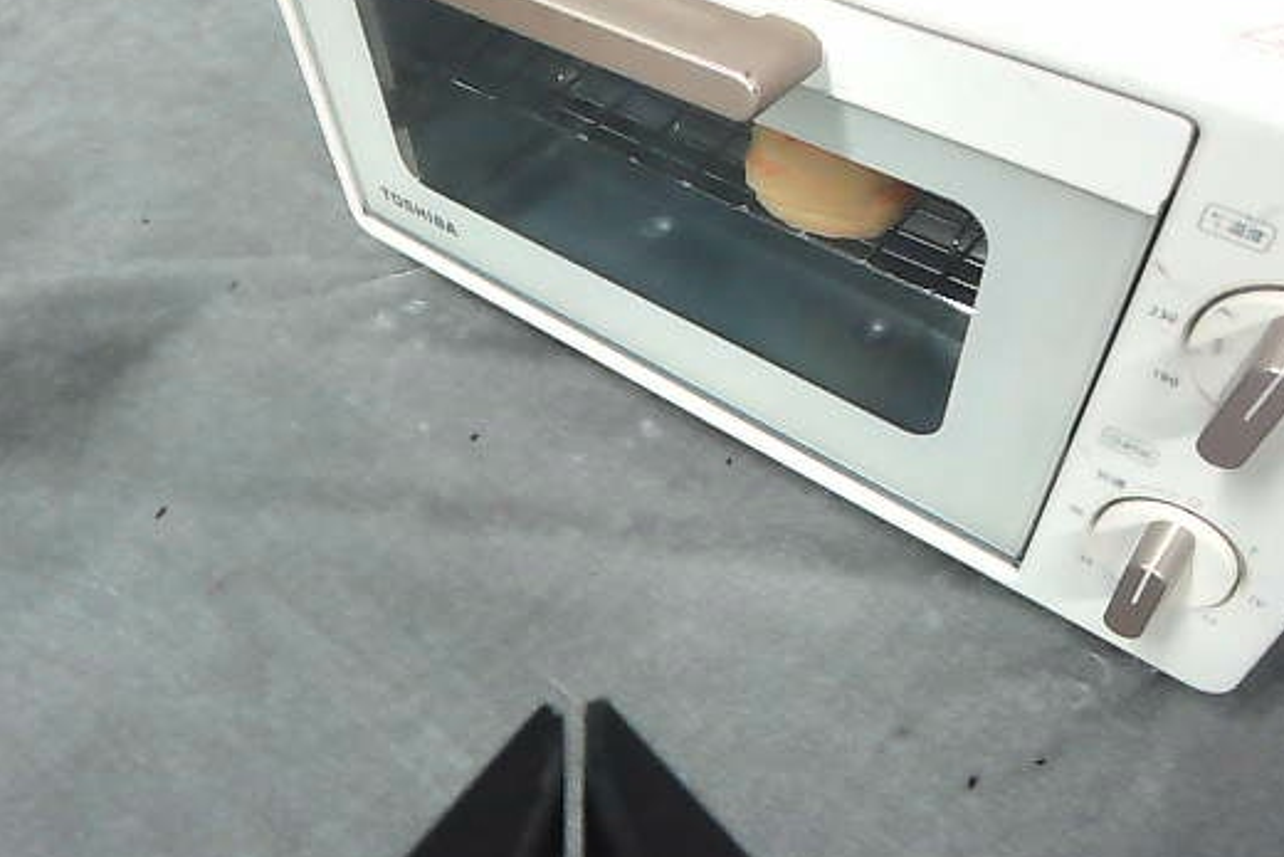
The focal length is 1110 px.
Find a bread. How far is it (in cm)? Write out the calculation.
Pixel: (808, 186)
Opposite edges: (747, 164), (894, 222)
Size in pixels = sqrt((894 - 747)**2 + (222 - 164)**2) = 158 px
Real size ~ 4.9 cm
Depth = focal length * real size / size in pixels = 1110 * 4.9 / 158 = 34.4 cm
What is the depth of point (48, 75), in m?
0.621
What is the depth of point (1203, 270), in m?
0.224
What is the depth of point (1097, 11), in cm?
21.8
